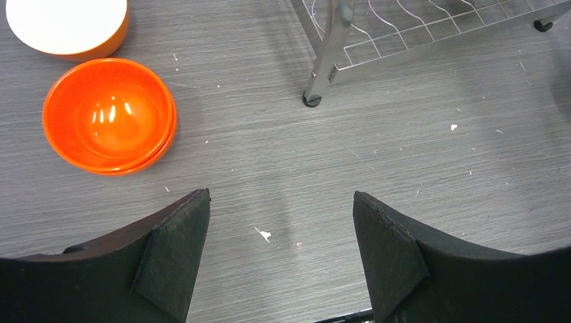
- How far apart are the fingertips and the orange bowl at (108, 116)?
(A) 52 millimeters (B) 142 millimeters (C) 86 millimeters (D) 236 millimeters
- (D) 236 millimeters
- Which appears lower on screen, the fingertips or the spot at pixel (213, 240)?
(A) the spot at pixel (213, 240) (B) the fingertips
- (A) the spot at pixel (213, 240)
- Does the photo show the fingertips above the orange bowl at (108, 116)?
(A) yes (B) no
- (B) no
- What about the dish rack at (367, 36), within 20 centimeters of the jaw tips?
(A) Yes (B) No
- (B) No
